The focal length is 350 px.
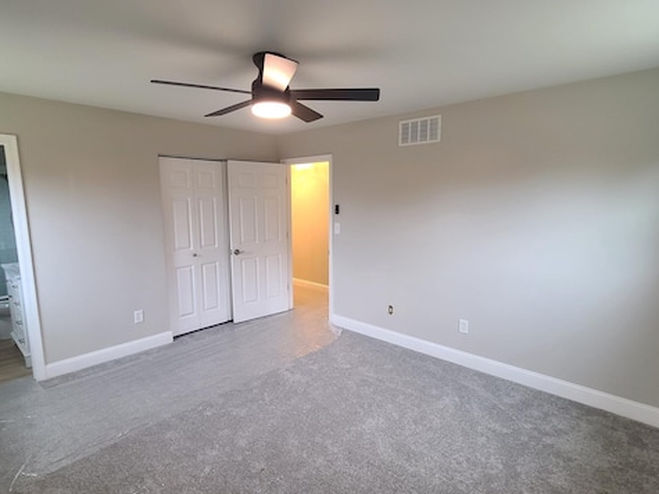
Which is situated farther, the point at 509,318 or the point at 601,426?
the point at 509,318

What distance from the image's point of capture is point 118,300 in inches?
137

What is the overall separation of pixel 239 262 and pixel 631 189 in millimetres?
3900

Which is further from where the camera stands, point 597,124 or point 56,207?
point 56,207

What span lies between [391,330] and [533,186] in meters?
2.02

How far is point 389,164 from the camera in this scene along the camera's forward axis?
3.67m

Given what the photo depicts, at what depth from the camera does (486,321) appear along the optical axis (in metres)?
3.15

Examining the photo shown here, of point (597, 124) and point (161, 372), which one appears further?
point (161, 372)

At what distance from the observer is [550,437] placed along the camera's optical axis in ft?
7.53

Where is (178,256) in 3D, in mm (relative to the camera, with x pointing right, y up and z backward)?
(-1731, -103, -3961)

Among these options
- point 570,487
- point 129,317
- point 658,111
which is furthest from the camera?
point 129,317

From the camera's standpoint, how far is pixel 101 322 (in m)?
3.37

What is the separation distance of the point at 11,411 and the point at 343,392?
2511mm

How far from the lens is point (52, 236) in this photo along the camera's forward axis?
3.03 meters

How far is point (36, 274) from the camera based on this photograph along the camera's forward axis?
118 inches

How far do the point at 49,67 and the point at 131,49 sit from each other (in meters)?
0.73

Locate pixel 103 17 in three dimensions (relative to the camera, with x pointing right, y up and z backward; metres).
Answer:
(-1.06, 1.08, -1.63)

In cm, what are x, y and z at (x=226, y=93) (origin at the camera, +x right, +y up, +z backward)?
(-85, 127, -287)

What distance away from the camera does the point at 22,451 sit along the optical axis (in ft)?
7.14

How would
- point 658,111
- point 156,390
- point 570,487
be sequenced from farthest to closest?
point 156,390 → point 658,111 → point 570,487

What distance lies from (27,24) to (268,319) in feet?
11.9

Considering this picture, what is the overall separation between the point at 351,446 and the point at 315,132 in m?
3.43

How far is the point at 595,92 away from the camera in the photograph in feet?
8.07
